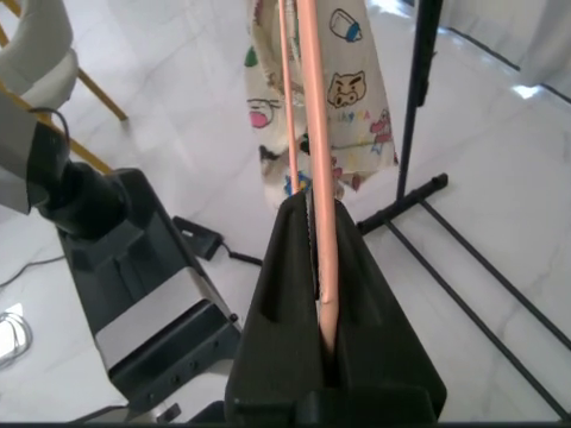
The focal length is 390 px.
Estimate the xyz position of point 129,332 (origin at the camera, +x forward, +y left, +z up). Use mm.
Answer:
(440, 181, -137)

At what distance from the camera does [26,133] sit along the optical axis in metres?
0.36

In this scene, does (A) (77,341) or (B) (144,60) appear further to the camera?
(B) (144,60)

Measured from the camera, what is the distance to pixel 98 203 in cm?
48.2

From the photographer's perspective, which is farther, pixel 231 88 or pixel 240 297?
pixel 231 88

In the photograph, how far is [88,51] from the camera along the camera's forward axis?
2154 mm

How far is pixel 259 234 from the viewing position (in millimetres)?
1337

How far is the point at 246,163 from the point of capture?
4.998 feet

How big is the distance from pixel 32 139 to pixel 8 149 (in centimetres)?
3.2

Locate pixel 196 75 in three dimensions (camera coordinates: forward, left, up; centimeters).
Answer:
(187.6, 43.5, 67.9)

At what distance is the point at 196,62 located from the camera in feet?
6.35

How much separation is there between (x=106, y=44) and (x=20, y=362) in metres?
1.74

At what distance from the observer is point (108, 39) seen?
7.184 ft

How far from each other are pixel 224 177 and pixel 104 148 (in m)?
0.62

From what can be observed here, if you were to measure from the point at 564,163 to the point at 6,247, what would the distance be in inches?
82.15

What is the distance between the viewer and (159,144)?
1652 millimetres

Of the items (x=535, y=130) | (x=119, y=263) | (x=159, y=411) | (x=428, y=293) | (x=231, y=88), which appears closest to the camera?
(x=159, y=411)

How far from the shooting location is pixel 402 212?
51.01 inches

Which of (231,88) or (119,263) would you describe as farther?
(231,88)

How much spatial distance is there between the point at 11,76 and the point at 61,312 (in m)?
0.76

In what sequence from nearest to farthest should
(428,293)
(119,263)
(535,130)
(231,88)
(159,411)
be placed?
(159,411) < (119,263) < (428,293) < (535,130) < (231,88)

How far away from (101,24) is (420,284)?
2.34m

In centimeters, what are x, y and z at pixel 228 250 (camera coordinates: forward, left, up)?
(131.5, 19.4, -12.4)
